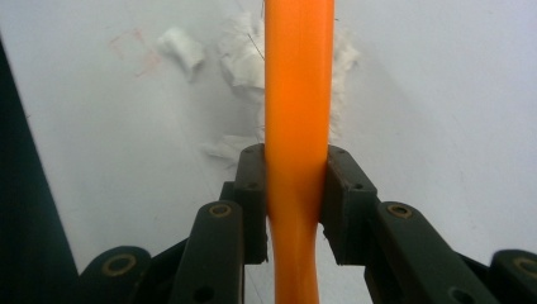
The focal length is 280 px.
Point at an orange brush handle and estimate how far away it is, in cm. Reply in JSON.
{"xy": [299, 34], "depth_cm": 8.3}
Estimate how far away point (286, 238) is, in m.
0.096
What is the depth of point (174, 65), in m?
0.229
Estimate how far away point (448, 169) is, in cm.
21.0
